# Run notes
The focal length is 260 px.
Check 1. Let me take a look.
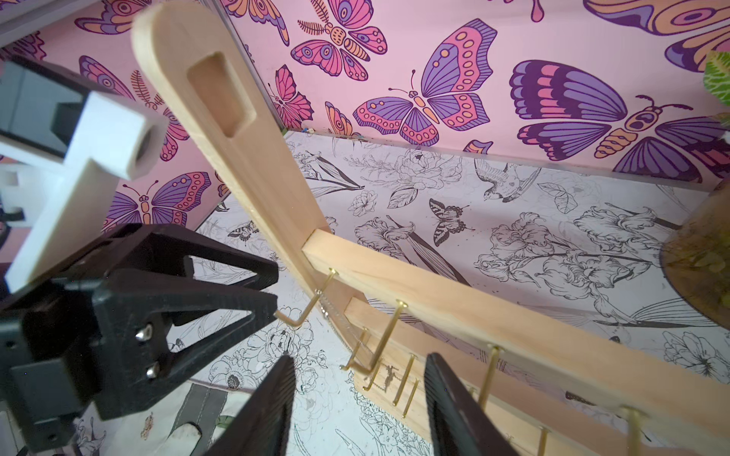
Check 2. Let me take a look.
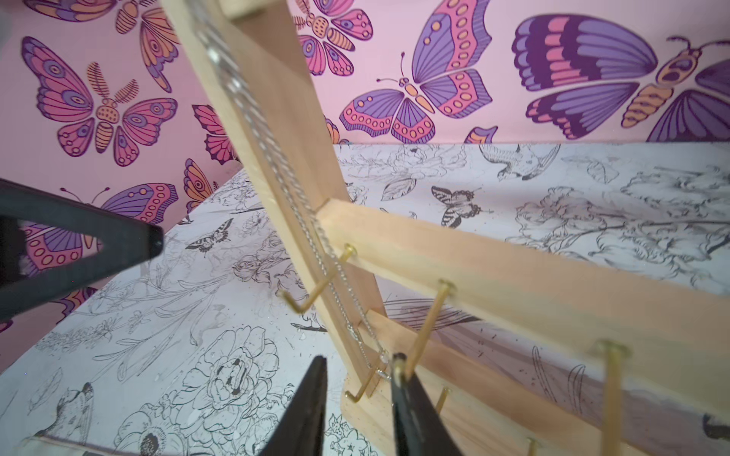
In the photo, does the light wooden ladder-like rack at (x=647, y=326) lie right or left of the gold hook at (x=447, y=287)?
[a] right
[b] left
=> [a] right
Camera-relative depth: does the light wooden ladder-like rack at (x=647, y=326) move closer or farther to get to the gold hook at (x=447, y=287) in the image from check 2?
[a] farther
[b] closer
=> [a] farther
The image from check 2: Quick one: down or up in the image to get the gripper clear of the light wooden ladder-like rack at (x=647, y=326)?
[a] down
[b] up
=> [a] down
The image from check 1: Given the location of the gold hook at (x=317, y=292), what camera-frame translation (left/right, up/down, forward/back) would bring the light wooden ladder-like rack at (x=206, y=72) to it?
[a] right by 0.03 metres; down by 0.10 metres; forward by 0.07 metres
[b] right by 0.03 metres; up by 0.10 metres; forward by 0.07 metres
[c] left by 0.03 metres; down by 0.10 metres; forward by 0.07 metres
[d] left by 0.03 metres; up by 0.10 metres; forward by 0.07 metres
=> [a] right by 0.03 metres; down by 0.10 metres; forward by 0.07 metres
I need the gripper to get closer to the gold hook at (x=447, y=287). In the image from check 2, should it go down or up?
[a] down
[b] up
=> [b] up
